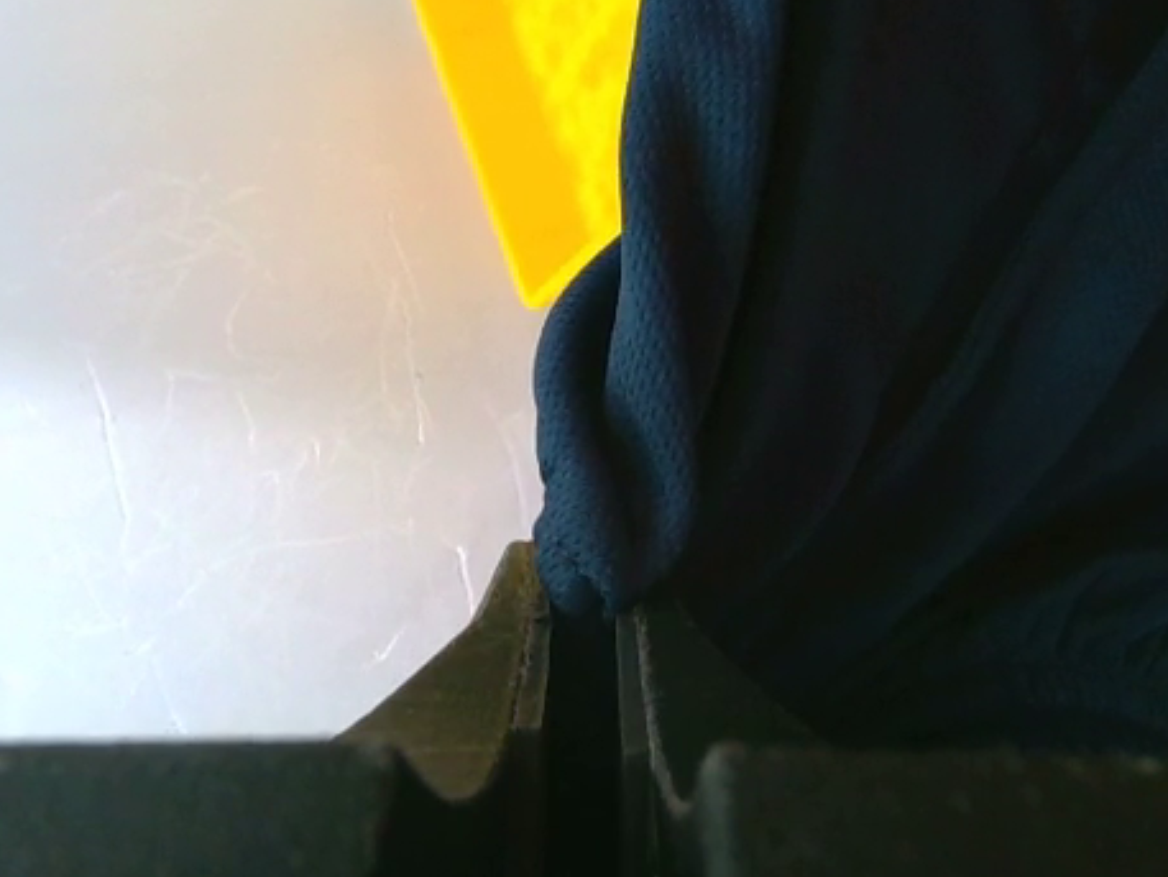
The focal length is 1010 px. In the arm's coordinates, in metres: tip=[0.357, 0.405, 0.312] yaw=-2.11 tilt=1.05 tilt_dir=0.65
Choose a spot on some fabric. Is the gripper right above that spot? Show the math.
Fabric: at (985, 366)
Spot straight below the gripper: (841, 474)
Offset right in the picture ≈ -0.003 m
Offset up in the picture ≈ 0.009 m
Picture right, in the arm's axes = (cos(yaw), sin(yaw)) = (cos(-2.11), sin(-2.11)) = (-0.513, -0.858)
Picture up, in the arm's axes = (-sin(yaw), cos(yaw)) = (0.858, -0.513)
Move = offset right × picture right + offset up × picture up = -0.003 × (-0.513, -0.858) + 0.009 × (0.858, -0.513) = (0.009, -0.002) m
New position = tip + move = (0.357, 0.405) + (0.009, -0.002) = (0.366, 0.403) m
Length of the move = √(0.009² + (-0.002)²) = 0.009 m
Lined up (within 0.02 m)? 0.009 < 0.02, so yes
